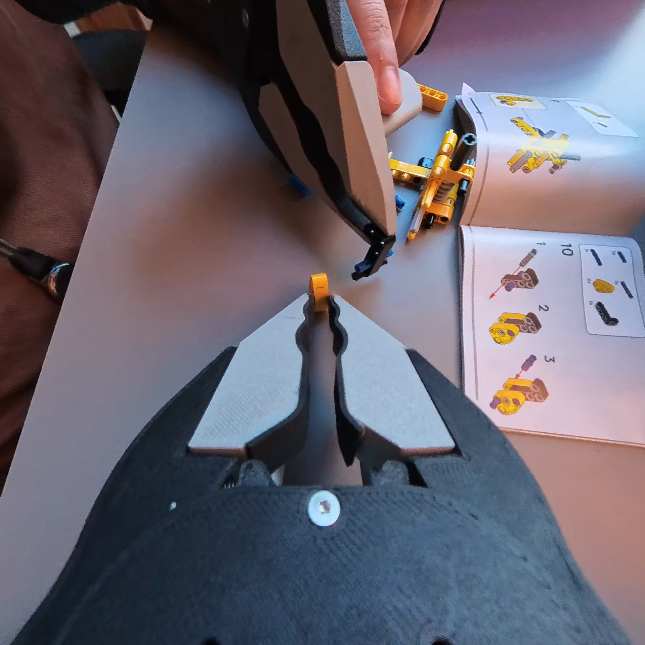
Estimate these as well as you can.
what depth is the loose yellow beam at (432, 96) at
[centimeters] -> That's 19.6 cm.
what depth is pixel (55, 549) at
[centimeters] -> That's 13.1 cm.
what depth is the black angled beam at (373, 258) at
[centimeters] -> That's 14.0 cm.
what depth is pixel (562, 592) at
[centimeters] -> That's 4.3 cm.
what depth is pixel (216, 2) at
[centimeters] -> That's 13.4 cm.
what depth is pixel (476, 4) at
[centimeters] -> That's 23.3 cm.
